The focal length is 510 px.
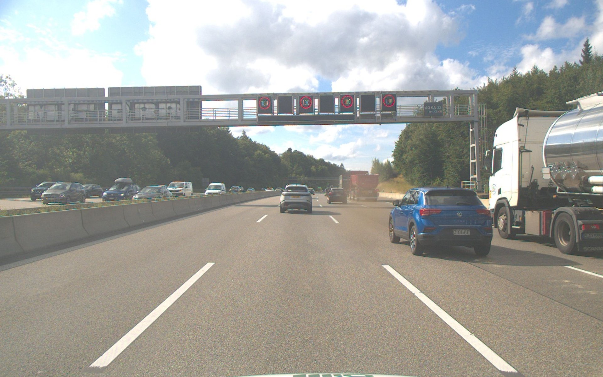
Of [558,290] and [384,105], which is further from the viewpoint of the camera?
[384,105]

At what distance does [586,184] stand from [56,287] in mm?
11827

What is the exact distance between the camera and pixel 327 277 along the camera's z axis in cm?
866

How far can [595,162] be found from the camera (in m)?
11.6

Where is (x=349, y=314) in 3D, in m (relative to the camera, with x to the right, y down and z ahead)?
(0.52, 1.50, 6.18)

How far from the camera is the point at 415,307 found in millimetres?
6539

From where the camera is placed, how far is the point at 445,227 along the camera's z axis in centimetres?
1010

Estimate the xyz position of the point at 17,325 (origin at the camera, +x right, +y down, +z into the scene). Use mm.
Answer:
(-3189, 1470, 5588)

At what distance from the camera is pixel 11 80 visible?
66284 mm

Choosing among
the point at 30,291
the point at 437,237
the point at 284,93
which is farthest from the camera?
the point at 284,93

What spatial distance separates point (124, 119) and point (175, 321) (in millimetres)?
45132

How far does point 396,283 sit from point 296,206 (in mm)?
20390

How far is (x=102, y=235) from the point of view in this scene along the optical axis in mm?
15358

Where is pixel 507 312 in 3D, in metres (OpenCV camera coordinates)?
(2.53, 1.52, 6.37)

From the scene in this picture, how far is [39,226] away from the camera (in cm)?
1200

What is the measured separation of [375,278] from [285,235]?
7.88 meters

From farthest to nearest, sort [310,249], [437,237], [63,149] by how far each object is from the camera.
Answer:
[63,149], [310,249], [437,237]

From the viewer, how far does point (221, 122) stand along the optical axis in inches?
1874

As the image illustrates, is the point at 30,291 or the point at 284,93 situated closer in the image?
the point at 30,291

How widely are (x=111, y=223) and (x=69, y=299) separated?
1022cm

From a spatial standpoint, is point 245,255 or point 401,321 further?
point 245,255

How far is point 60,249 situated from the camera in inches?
470

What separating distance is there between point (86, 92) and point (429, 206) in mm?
45826
